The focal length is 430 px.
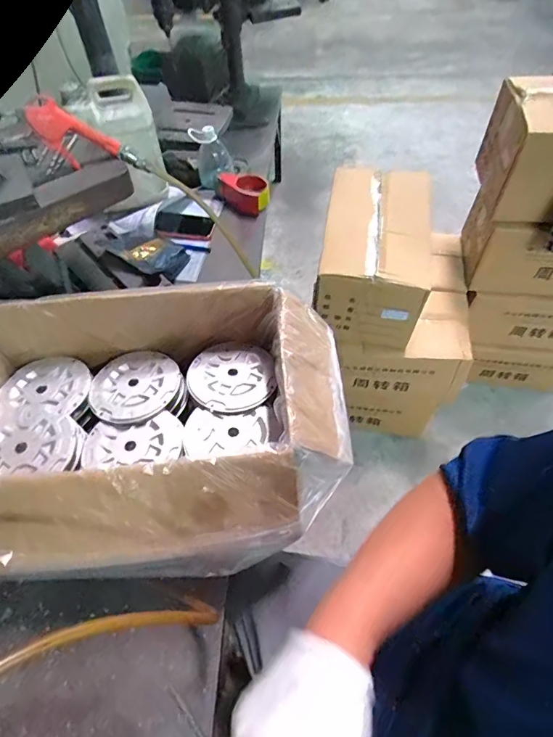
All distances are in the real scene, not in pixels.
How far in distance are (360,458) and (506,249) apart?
2.379 ft

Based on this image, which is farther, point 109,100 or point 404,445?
point 404,445

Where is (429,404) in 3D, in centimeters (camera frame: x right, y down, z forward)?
(51.7, 12.2, 146.2)

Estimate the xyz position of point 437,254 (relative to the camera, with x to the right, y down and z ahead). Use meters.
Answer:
(0.477, -0.337, 1.281)

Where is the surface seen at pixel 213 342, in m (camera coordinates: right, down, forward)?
(-0.101, -0.042, 0.698)

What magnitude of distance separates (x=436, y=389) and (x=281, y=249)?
0.998 meters

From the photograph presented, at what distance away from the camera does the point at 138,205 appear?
40.10 inches

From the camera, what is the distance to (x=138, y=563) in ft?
1.643

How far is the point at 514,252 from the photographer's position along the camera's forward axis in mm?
1051

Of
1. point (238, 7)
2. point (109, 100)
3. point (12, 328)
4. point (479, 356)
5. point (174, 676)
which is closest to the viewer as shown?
point (174, 676)

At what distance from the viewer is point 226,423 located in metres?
0.614

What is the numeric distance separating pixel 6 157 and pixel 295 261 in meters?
1.531

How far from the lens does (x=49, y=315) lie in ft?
2.032

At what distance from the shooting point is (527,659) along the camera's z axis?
0.230 meters

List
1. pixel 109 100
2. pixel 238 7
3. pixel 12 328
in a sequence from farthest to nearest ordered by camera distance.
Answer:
1. pixel 238 7
2. pixel 109 100
3. pixel 12 328

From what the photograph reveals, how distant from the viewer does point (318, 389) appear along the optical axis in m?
0.579

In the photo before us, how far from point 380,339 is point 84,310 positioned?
71.0 centimetres

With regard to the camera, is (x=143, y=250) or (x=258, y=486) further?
(x=143, y=250)

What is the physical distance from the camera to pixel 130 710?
1.728ft

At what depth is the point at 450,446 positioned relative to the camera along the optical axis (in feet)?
4.871

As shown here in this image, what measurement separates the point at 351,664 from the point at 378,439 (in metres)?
1.187

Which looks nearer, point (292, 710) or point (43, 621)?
point (292, 710)

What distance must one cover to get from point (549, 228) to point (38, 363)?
3.490 ft
